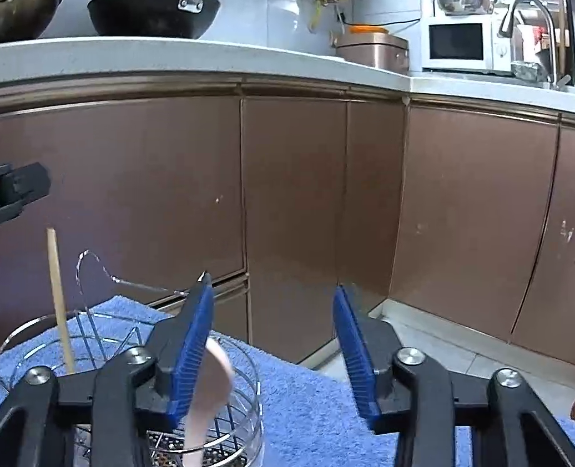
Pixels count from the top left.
the surface at 371,404 z-depth: 7 cm
closer: the surface at 250,5 or the surface at 205,111: The surface at 205,111
the surface at 440,288 compared to the surface at 212,72, nearer: The surface at 212,72
distance camera to the surface at 445,296: 96 cm
